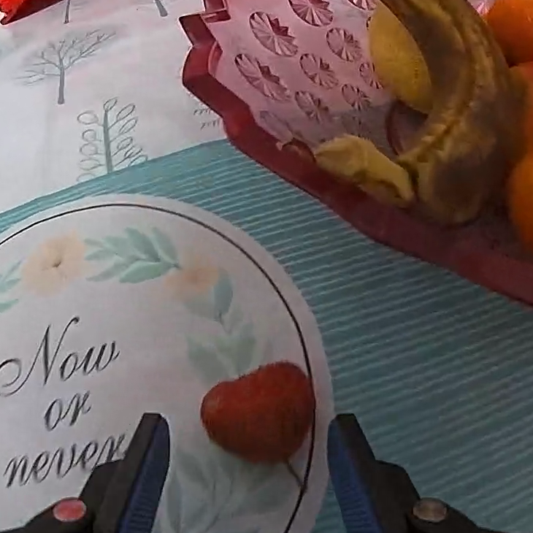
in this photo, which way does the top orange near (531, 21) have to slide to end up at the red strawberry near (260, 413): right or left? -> left
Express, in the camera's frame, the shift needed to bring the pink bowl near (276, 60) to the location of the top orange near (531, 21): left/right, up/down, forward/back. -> 4.2 inches right, 0.3 inches up, 2.1 inches back
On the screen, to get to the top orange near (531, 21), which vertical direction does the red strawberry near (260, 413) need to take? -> up
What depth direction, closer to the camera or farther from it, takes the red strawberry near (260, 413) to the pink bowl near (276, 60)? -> farther
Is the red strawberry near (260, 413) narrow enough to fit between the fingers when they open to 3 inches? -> yes
